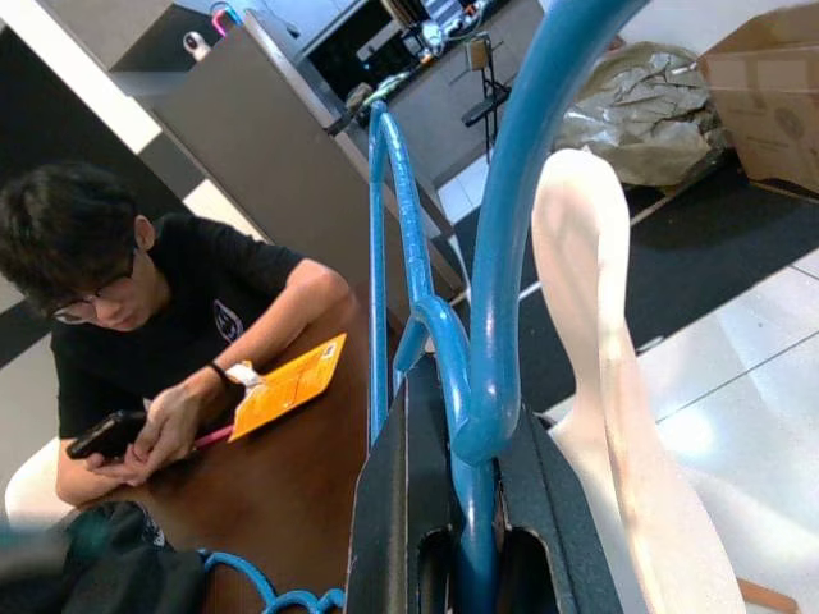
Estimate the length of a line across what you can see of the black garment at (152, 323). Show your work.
Actual span ≈ 45.3 cm
Edges: (59, 415), (243, 235)
Span in pixels = √((243 − 59)² + (415 − 235)²) = 257 px
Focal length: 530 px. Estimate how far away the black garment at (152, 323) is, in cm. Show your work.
Depth = focal length × actual span ÷ span in pixels = 530 × 45.3 ÷ 257 = 93.4 cm
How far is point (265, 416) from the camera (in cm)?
56.3
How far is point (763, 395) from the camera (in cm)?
102.3
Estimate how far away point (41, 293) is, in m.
0.719
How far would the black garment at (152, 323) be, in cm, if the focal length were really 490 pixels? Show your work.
Depth = focal length × actual span ÷ span in pixels = 490 × 45.3 ÷ 257 = 86.4 cm
